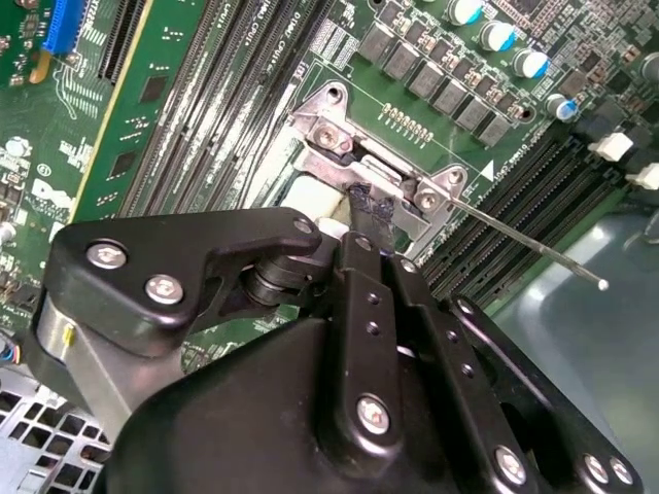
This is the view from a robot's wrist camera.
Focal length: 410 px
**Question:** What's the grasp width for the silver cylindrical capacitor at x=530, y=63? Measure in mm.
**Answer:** Best guess: 11 mm.

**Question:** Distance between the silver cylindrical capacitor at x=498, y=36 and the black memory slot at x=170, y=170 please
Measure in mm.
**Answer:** Close to 123 mm.

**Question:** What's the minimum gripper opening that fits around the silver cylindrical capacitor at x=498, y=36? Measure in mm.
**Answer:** Somewhere near 11 mm.

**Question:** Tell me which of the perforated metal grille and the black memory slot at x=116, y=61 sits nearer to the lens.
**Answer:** Pretty sure it's the black memory slot.

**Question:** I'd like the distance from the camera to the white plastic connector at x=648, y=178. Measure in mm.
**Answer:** The camera is 137 mm from the white plastic connector at x=648, y=178.

